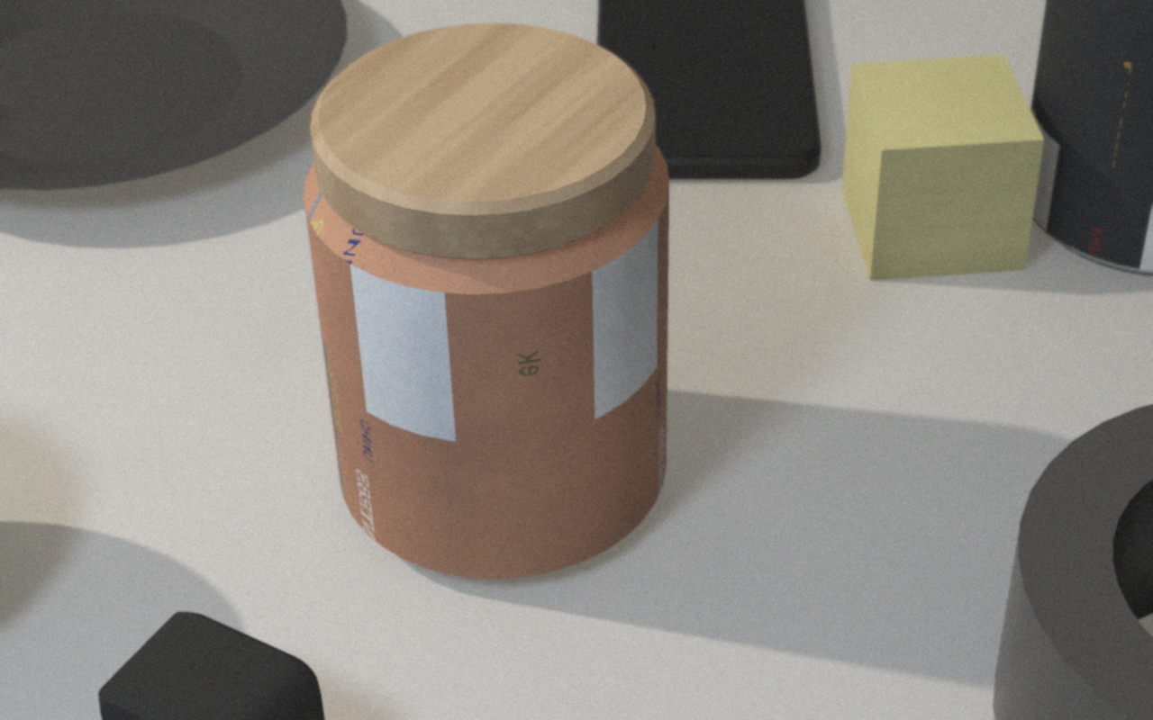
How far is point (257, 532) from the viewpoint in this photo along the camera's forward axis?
50.9 cm

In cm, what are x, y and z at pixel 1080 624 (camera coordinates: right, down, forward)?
(10.1, 5.3, 41.6)

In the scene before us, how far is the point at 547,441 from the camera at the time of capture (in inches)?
18.19

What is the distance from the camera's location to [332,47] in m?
0.65

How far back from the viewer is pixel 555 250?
1.431 feet

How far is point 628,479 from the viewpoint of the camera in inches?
19.14

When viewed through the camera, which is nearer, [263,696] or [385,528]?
[263,696]

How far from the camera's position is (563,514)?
0.48m

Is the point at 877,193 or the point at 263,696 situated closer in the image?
the point at 263,696

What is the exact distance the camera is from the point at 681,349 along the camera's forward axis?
22.07 inches

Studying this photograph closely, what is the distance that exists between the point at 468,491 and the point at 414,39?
10.4 centimetres

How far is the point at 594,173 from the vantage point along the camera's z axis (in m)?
0.43

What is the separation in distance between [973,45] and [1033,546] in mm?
285

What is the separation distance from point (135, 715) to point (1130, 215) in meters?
0.30

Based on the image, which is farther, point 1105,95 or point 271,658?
point 1105,95

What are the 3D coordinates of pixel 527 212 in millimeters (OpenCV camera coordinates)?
(-10, -30, 425)

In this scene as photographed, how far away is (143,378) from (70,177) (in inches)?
3.16
